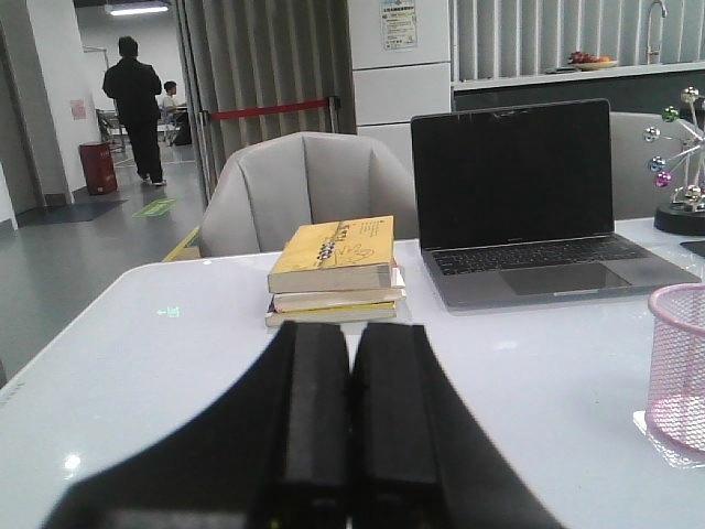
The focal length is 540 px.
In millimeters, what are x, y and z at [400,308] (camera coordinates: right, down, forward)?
(57, 83, 661)

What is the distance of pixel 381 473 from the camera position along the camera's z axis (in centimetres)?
7.2

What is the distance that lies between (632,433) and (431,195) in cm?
48.0

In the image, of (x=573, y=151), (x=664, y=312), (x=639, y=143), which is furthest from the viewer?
(x=639, y=143)

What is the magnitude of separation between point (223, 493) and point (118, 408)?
0.497m

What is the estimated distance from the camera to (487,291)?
66.1 centimetres

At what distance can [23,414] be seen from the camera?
505 millimetres

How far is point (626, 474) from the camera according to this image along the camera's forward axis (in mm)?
370

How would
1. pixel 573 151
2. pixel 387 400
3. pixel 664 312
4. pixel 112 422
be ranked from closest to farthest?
pixel 387 400 → pixel 664 312 → pixel 112 422 → pixel 573 151

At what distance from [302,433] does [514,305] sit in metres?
0.592

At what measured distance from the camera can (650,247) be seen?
79.6 cm

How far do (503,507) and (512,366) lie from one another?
473 mm

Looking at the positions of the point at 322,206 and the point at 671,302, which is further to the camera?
the point at 322,206

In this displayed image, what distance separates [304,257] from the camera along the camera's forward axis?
681mm

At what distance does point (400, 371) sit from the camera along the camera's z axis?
0.314 feet

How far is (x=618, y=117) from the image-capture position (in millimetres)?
1144

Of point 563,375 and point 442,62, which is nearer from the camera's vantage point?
point 563,375

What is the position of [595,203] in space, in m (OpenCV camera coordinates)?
(0.372, -0.056, 0.835)

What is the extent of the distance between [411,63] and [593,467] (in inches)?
123.56

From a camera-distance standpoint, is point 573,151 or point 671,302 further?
point 573,151

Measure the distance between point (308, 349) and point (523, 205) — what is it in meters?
0.780

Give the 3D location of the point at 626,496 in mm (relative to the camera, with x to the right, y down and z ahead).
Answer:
(176, 165, 351)

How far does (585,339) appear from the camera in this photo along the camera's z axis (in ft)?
1.796
